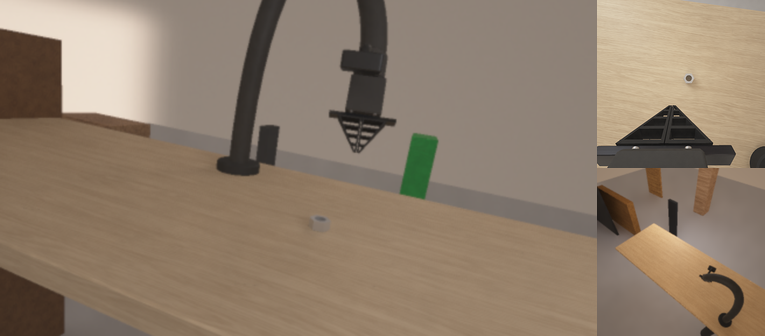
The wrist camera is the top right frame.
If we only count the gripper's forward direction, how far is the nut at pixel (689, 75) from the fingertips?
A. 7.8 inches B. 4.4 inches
B
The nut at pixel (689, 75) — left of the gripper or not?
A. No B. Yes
A
